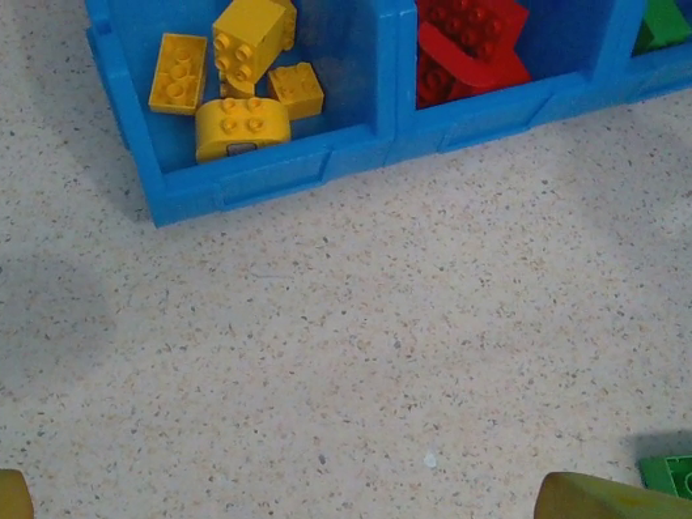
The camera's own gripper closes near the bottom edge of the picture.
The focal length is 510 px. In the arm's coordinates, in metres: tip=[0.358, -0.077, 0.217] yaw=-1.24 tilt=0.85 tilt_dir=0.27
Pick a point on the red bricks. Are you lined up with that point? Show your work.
Red bricks: pixel (470, 38)
Where the gripper would land if lowered vertically: (253, 507)
Error right in the picture ~ 0.141 m
Error up in the picture ~ 0.305 m
Picture right, in the arm's axes = (cos(yaw), sin(yaw)) = (cos(-1.24), sin(-1.24)) = (0.325, -0.946)
Picture up, in the arm's axes = (-sin(yaw), cos(yaw)) = (0.946, 0.325)
Move = error right * picture right + error up * picture up = 0.141 * (0.325, -0.946) + 0.305 * (0.946, 0.325) = (0.334, -0.034) m
New position = tip + move = (0.358, -0.077) + (0.334, -0.034) = (0.692, -0.111) m
Length of the move = sqrt(0.334**2 + (-0.034)**2) = 0.336 m
Lined up (within 0.02 m)? 0.336 >= 0.02, so no
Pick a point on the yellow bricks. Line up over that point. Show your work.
Yellow bricks: pixel (234, 79)
Where the gripper would land if lowered vertically: (253, 507)
Error right in the picture ~ -0.021 m
Error up in the picture ~ 0.264 m
Picture right, in the arm's axes = (cos(yaw), sin(yaw)) = (cos(-1.24), sin(-1.24)) = (0.325, -0.946)
Picture up, in the arm's axes = (-sin(yaw), cos(yaw)) = (0.946, 0.325)
Move = error right * picture right + error up * picture up = -0.021 * (0.325, -0.946) + 0.264 * (0.946, 0.325) = (0.243, 0.106) m
New position = tip + move = (0.358, -0.077) + (0.243, 0.106) = (0.601, 0.029) m
Length of the move = sqrt(0.243**2 + 0.106**2) = 0.265 m
Lined up before the move (within 0.02 m)? 0.265 >= 0.02, so no
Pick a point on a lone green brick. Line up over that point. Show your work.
Lone green brick: pixel (669, 473)
Where the gripper would land if lowered vertically: (253, 507)
Error right in the picture ~ 0.229 m
Error up in the picture ~ 0.020 m
Picture right, in the arm's axes = (cos(yaw), sin(yaw)) = (cos(-1.24), sin(-1.24)) = (0.325, -0.946)
Picture up, in the arm's axes = (-sin(yaw), cos(yaw)) = (0.946, 0.325)
Move = error right * picture right + error up * picture up = 0.229 * (0.325, -0.946) + 0.020 * (0.946, 0.325) = (0.093, -0.210) m
New position = tip + move = (0.358, -0.077) + (0.093, -0.210) = (0.451, -0.287) m
Length of the move = sqrt(0.093**2 + (-0.210)**2) = 0.230 m
Lined up before the move (within 0.02 m)? 0.230 >= 0.02, so no
